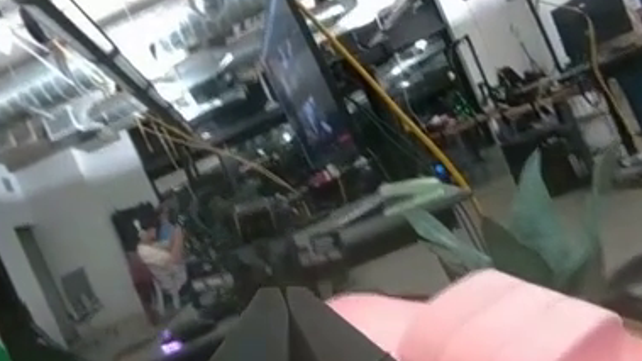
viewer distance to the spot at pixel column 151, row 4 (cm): 436
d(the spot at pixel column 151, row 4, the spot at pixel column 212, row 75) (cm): 90
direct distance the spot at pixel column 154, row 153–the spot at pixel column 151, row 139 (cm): 13
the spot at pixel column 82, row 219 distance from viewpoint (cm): 469
